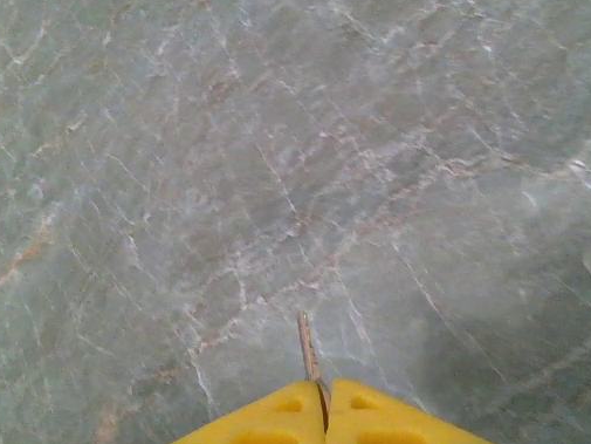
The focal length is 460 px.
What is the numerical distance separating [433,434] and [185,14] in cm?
18.7

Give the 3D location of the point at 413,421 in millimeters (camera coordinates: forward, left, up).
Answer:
(71, -19, -32)

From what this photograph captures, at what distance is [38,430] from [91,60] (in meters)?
0.180

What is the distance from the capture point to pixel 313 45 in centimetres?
16.1

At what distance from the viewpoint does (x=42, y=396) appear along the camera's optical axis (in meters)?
0.225

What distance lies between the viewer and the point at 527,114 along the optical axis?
0.122 metres

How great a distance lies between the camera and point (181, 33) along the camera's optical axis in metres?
0.196

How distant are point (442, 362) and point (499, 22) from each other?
9.9cm

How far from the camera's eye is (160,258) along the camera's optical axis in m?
0.191

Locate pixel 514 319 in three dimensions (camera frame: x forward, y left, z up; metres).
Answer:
(0.119, -0.059, -0.026)

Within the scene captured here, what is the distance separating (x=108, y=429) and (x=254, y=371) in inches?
3.31

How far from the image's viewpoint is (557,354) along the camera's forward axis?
0.372 feet

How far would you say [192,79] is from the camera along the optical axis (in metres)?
0.190

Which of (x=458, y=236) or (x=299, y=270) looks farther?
(x=299, y=270)

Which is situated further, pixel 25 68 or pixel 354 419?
pixel 25 68

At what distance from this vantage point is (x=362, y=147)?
0.148m

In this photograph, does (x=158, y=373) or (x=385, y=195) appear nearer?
(x=385, y=195)

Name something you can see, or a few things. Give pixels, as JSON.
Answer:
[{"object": "key", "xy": [309, 356]}]
